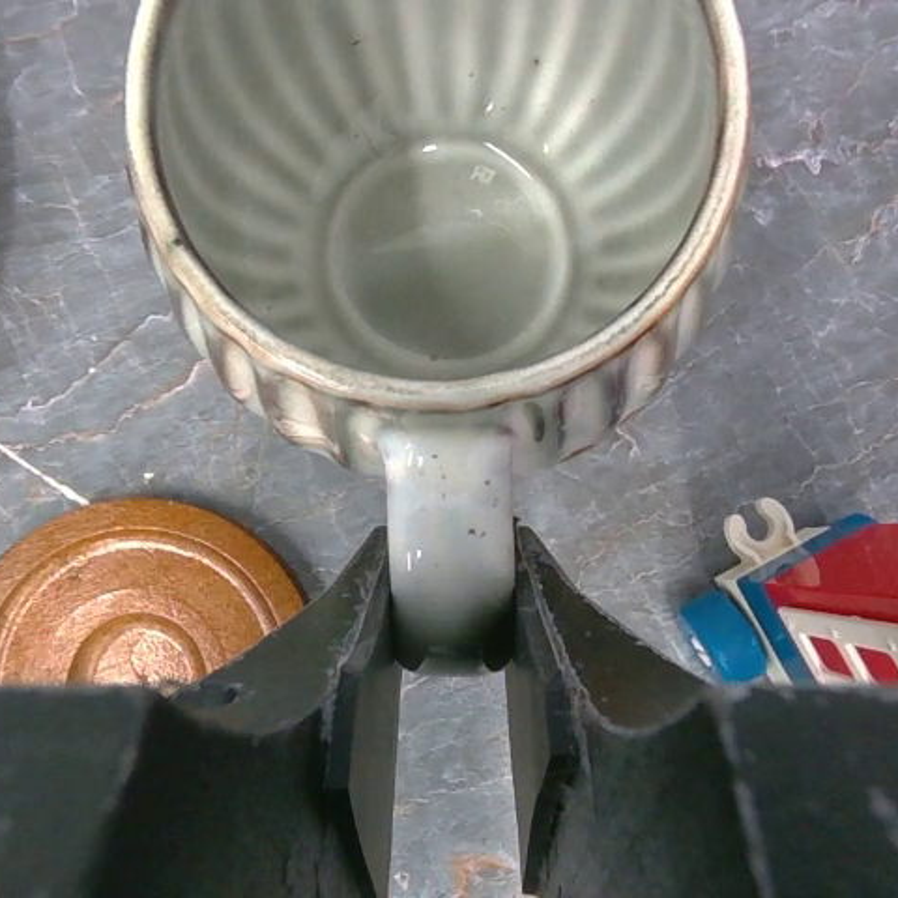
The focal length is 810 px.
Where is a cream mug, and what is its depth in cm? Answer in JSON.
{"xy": [436, 173], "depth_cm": 17.9}
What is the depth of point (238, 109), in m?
0.143
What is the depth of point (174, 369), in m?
0.255
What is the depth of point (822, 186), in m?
0.263
